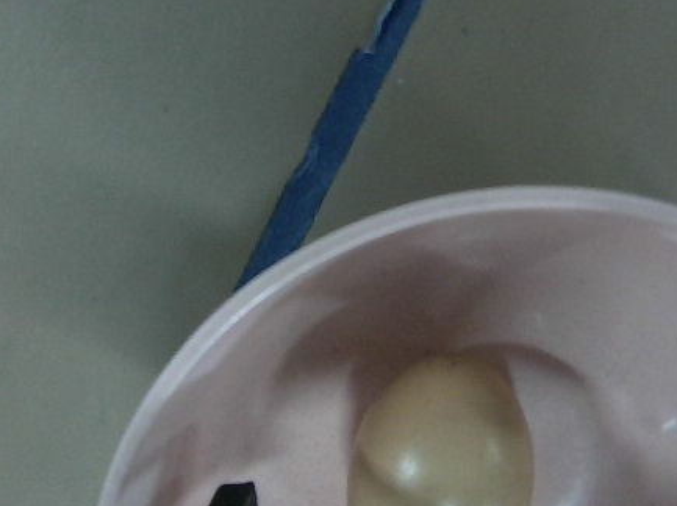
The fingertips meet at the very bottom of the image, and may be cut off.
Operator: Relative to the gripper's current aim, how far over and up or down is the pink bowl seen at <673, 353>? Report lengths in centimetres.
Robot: 4.7 right, 3.1 up
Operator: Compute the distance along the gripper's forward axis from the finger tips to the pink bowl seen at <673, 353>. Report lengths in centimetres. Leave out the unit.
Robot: 0.8
